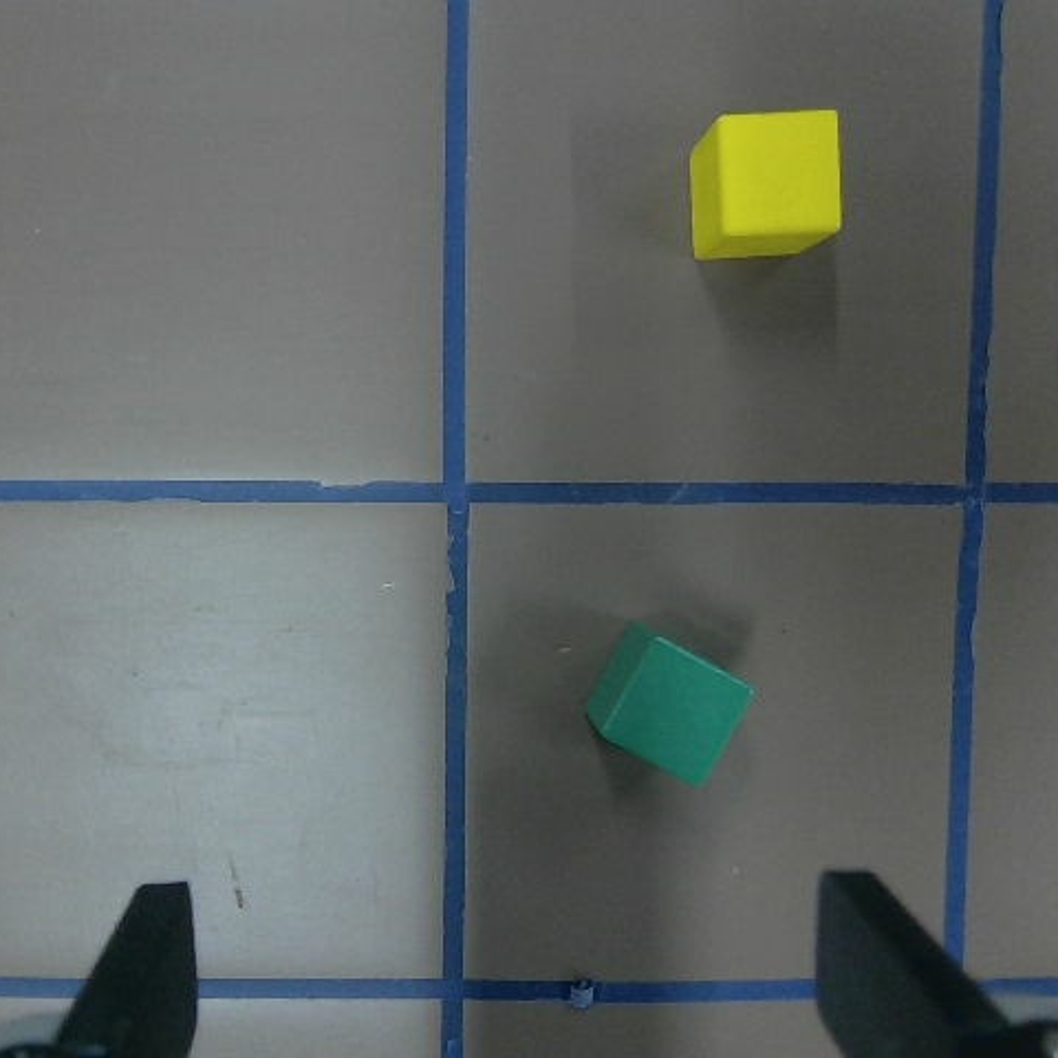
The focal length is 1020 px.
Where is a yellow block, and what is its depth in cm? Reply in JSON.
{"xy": [765, 184], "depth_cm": 41.8}
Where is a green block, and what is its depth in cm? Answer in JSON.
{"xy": [668, 702], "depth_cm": 42.9}
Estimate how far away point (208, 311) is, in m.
0.468
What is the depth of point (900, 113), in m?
0.464
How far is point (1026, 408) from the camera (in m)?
0.474
